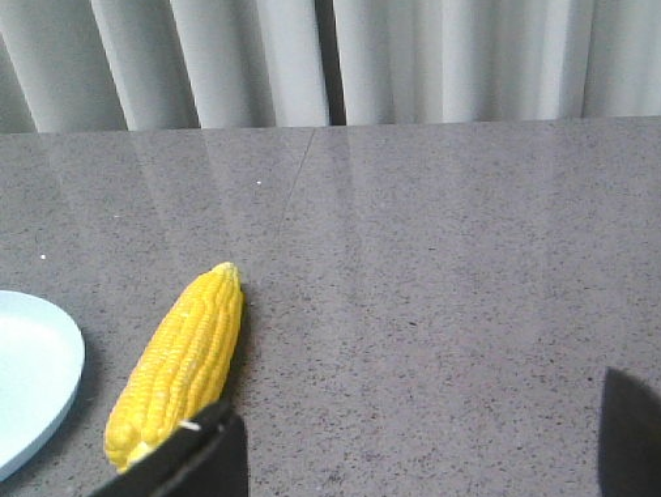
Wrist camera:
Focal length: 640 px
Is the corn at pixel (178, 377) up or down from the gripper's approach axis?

down

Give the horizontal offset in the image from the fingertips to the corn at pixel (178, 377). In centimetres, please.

left by 13.4

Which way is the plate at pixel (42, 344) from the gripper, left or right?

left

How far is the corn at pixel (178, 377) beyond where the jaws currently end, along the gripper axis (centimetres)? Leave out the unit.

21.2

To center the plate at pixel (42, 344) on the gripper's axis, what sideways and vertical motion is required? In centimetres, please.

left by 25.7, down by 13.2

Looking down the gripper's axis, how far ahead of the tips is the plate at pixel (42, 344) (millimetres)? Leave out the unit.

294

